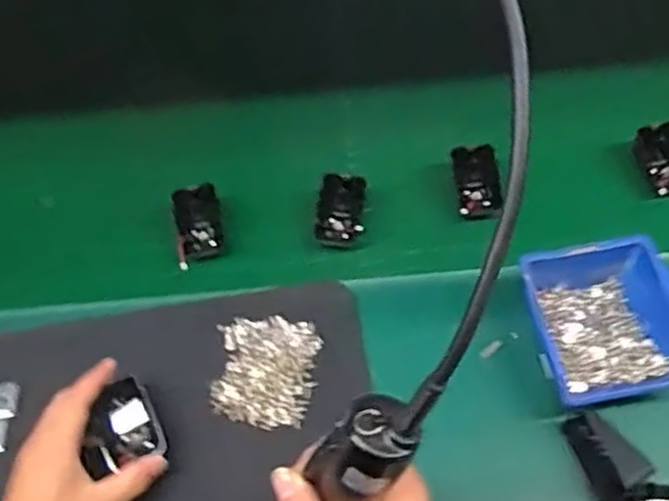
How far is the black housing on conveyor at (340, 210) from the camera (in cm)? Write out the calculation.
Edges: (339, 174), (339, 248)
Real size ≈ 7.0 cm
Size in pixels = 248 − 174 = 74 px
Focal length ≈ 700 px
Depth = focal length × real size / size in pixels = 700 × 7.0 / 74 = 66.2 cm
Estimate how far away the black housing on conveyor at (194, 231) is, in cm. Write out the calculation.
Edges: (176, 190), (186, 270)
Real size ≈ 7.7 cm
Size in pixels = √((186 − 176)² + (270 − 190)²) = 81 px
Depth = focal length × real size / size in pixels = 700 × 7.7 / 81 = 66.5 cm
